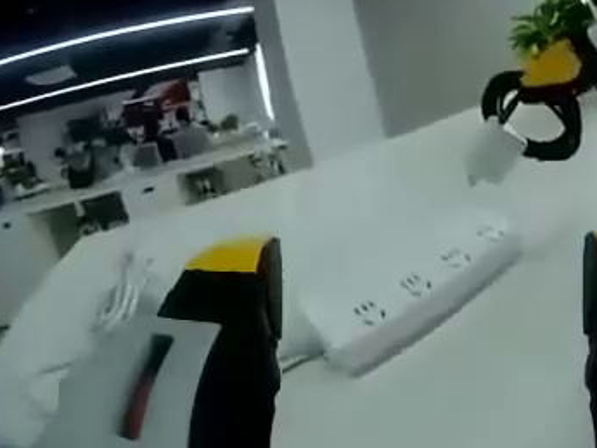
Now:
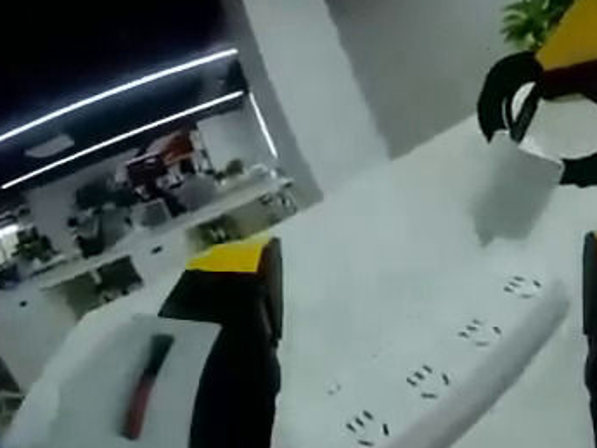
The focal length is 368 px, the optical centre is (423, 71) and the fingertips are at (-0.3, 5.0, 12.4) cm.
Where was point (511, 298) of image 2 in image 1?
[480, 239]
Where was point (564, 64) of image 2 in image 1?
[535, 84]
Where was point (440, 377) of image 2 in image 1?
[425, 284]
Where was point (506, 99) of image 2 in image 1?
[499, 97]
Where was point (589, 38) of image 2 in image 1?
[554, 70]
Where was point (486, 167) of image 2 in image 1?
[479, 135]
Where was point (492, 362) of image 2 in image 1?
[463, 278]
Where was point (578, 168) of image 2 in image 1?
[538, 147]
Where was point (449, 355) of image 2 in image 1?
[431, 270]
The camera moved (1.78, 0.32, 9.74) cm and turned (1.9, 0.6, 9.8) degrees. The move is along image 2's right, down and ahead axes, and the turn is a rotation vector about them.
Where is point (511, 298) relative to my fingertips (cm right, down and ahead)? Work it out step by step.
Same point in image 1: (480, 239)
Lens distortion: too large to triangulate
Estimated depth ~ 19.7 cm
Right of the camera ~ 5.6 cm
Down from the camera ~ 14.4 cm
From the fingertips = (right, down, depth) - fingertips = (5.6, 14.4, 19.7) - (-0.3, 5.0, 12.4) = (5.9, 9.4, 7.3) cm
Between the fingers? no
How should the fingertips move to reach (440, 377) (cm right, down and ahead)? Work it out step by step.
Same point in image 1: (425, 284)
Lens distortion: too large to triangulate
Estimated depth ~ 14.8 cm
Right of the camera ~ 0.9 cm
Down from the camera ~ 16.7 cm
From the fingertips = (right, down, depth) - fingertips = (0.9, 16.7, 14.8) - (-0.3, 5.0, 12.4) = (1.2, 11.7, 2.4) cm
Between the fingers? no
